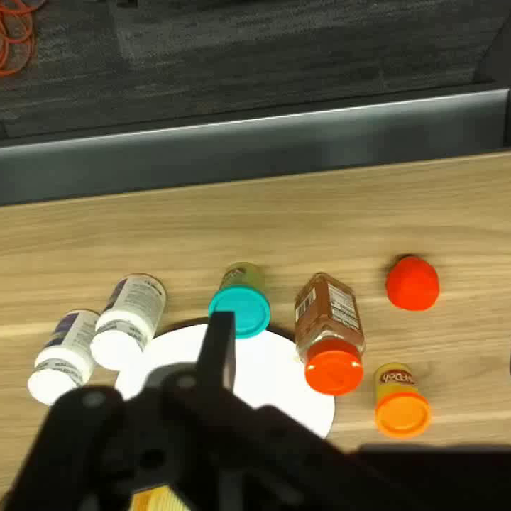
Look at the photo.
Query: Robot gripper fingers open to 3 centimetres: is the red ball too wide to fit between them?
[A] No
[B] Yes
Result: B
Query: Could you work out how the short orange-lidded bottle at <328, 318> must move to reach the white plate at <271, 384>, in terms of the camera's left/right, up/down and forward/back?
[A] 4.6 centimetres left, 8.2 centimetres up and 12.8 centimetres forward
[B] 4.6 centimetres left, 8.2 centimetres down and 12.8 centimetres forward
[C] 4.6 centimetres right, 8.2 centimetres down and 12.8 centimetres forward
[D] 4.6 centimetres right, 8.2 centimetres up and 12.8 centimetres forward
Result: B
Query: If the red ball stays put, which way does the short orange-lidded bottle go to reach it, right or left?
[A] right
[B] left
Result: A
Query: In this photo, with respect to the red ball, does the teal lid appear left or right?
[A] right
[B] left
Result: B
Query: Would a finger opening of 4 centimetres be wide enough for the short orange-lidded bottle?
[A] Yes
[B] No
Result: B
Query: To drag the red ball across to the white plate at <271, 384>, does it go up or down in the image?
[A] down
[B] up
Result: A
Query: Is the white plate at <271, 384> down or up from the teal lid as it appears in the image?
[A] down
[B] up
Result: A
